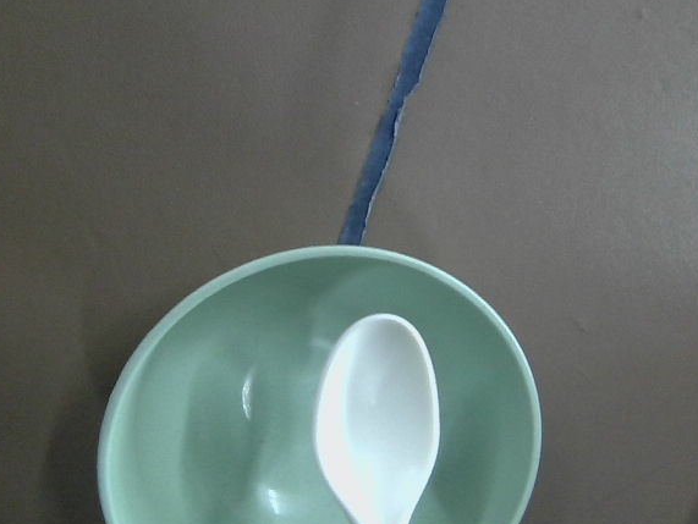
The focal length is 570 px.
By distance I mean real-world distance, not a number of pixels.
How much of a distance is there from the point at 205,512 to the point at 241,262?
0.091 metres

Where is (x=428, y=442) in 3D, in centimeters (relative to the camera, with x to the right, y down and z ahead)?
(2.1, 4.8, 15.0)

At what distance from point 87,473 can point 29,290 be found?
7.4cm

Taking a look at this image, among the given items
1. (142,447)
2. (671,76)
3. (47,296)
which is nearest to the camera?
(142,447)

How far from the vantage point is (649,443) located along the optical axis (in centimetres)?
25.8

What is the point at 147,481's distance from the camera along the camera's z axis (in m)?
0.178

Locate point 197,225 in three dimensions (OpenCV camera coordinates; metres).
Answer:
(-0.055, -0.013, 0.207)

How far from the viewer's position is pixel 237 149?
0.205m

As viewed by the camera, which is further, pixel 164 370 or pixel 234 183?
pixel 234 183

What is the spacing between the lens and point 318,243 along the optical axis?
0.708 feet

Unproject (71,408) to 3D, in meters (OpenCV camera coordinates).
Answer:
(-0.104, 0.055, 0.210)

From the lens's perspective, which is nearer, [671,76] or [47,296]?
[47,296]

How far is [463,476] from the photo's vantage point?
0.202 m

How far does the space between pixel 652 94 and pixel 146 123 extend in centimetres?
19.4

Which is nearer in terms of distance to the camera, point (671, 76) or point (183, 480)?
point (183, 480)

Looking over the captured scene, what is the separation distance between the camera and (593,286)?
0.784 feet

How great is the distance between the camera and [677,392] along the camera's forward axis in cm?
25.6

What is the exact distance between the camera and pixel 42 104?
0.191 m

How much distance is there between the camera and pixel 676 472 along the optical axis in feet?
0.865

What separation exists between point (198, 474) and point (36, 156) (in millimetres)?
124

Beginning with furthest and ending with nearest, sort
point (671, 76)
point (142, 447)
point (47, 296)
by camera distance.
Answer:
point (671, 76), point (47, 296), point (142, 447)

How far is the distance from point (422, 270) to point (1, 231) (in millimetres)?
145

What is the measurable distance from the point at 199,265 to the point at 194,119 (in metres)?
0.053
